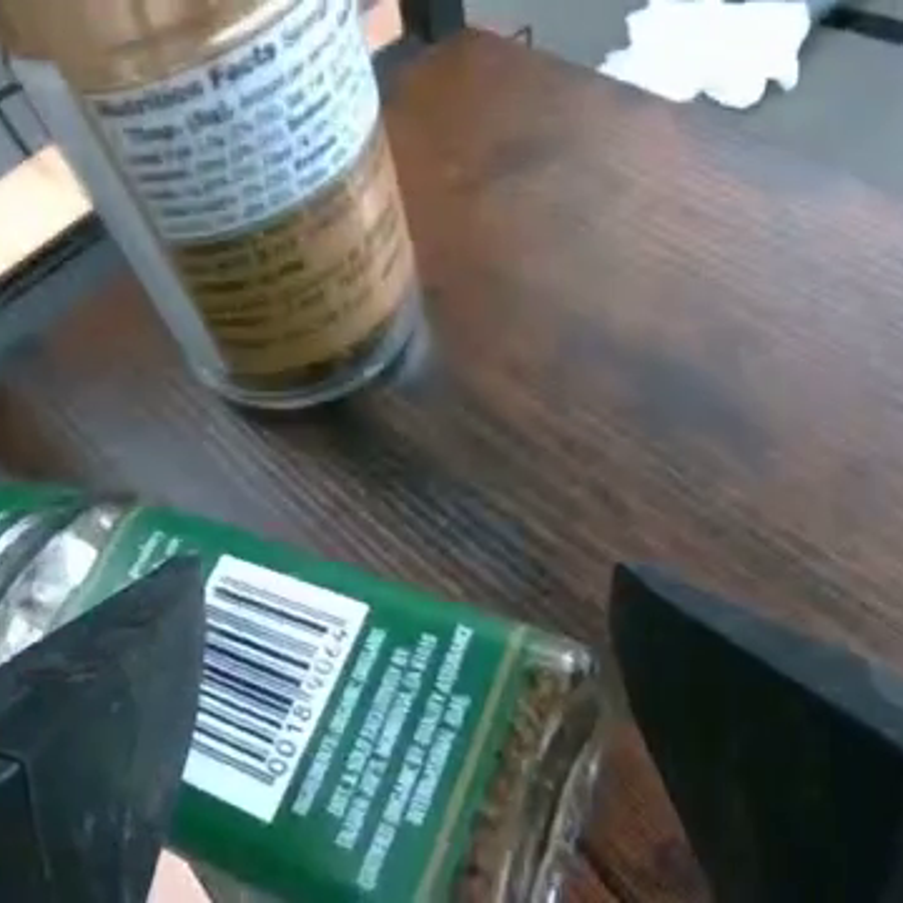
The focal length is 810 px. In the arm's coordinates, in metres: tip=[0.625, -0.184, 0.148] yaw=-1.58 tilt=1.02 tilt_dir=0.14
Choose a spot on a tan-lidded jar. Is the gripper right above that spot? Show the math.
Tan-lidded jar: pixel (237, 201)
Where the gripper would land: (411, 591)
Error right in the image ≈ -0.022 m
Error up in the image ≈ 0.061 m
Image right, in the arm's axes = (cos(yaw), sin(yaw)) = (cos(-1.58), sin(-1.58)) = (-0.009, -1.000)
Image up, in the arm's axes = (-sin(yaw), cos(yaw)) = (1.000, -0.009)
Move = error right · image right + error up · image up = -0.022 · (-0.009, -1.000) + 0.061 · (1.000, -0.009) = (0.061, 0.021) m
Target = tip + move = (0.625, -0.184) + (0.061, 0.021) = (0.686, -0.163) m
Distance to move = √(0.061² + 0.021²) = 0.065 m
Lined up (within 0.02 m)? 0.065 ≥ 0.02, so no
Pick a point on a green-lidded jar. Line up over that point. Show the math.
Green-lidded jar: pixel (249, 691)
Where the gripper would land: (411, 591)
Error right in the image ≈ -0.021 m
Error up in the image ≈ -0.013 m
Image right, in the arm's axes = (cos(yaw), sin(yaw)) = (cos(-1.58), sin(-1.58)) = (-0.009, -1.000)
Image up, in the arm's axes = (-sin(yaw), cos(yaw)) = (1.000, -0.009)
Move = error right · image right + error up · image up = -0.021 · (-0.009, -1.000) + (-0.013) · (1.000, -0.009) = (-0.013, 0.021) m
Target = tip + move = (0.625, -0.184) + (-0.013, 0.021) = (0.612, -0.163) m
Distance to move = √((-0.013)² + 0.021²) = 0.025 m
Lined up to begin with (within 0.02 m)? 0.025 ≥ 0.02, so no
